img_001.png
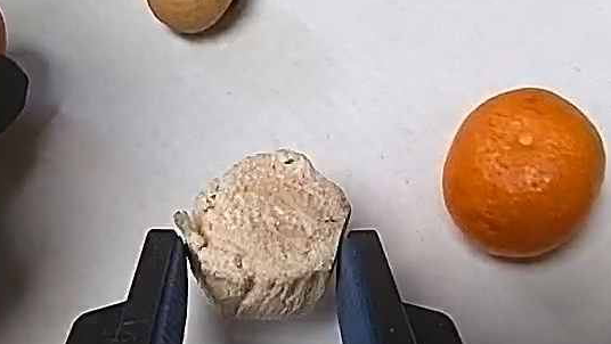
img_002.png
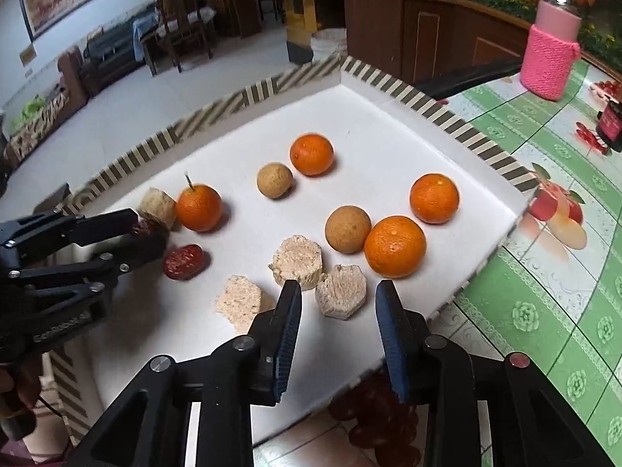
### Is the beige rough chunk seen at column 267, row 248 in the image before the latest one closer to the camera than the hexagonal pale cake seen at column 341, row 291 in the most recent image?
yes

